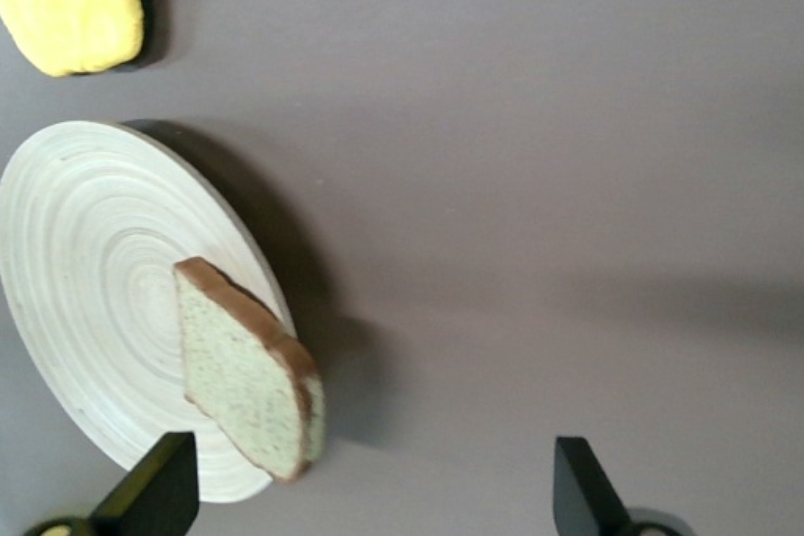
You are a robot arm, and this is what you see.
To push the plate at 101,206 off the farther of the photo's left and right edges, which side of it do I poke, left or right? left
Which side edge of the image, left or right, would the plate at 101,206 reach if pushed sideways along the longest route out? right
